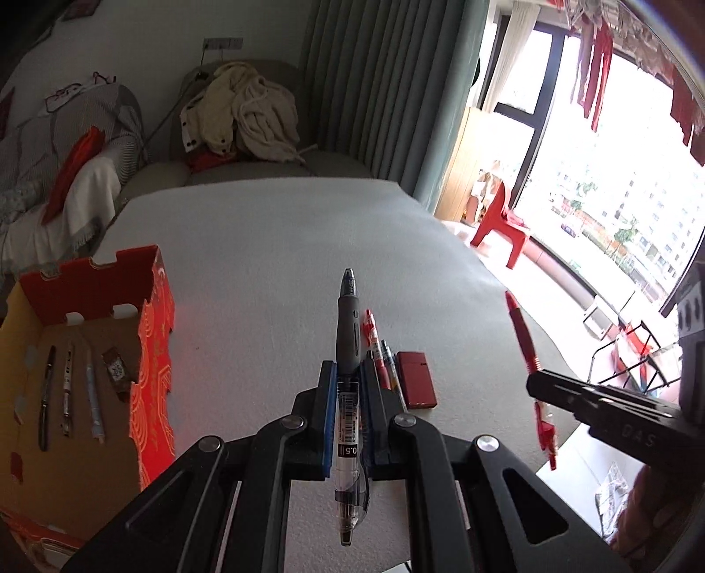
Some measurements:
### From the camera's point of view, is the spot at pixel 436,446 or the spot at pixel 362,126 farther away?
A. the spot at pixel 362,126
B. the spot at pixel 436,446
A

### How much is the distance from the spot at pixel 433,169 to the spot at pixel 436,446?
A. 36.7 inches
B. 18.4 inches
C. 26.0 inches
A

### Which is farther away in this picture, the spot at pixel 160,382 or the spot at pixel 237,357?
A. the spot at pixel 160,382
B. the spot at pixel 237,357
B

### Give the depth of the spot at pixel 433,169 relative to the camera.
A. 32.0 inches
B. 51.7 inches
A

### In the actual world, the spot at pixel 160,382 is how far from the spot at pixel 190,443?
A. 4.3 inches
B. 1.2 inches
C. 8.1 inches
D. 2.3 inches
D

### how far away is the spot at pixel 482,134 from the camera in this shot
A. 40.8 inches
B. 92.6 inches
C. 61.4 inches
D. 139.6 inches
C

